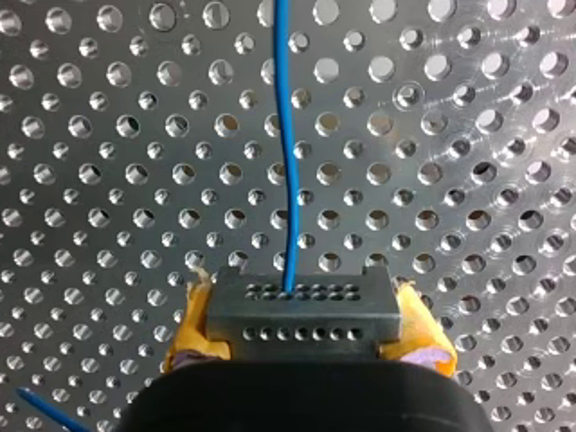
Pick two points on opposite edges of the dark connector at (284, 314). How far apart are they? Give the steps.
Real size ≈ 4.0 cm
Opposite edges: (207, 314), (398, 314)
Size in pixels = 398 - 207 = 191 px
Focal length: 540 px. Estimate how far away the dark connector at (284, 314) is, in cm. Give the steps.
Distance from the camera = focal length · real size / size in pixels = 540 · 4.0 / 191 = 11.3 cm
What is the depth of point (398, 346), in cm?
11.2
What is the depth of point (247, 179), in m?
0.222
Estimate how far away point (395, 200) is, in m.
0.220
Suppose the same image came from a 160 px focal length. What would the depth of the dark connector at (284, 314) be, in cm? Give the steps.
Distance from the camera = focal length · real size / size in pixels = 160 · 4.0 / 191 = 3.4 cm
